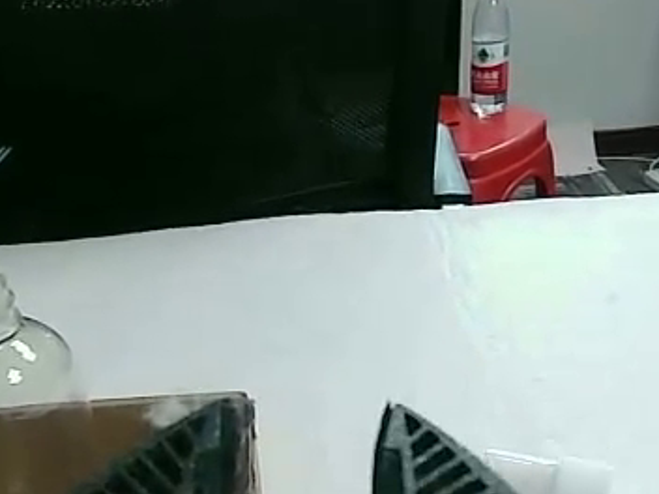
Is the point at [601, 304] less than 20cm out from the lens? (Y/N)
N
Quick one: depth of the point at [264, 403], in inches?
approximately 13.9in
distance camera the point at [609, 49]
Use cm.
approximately 230.9cm
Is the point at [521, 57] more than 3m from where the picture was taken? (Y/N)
N
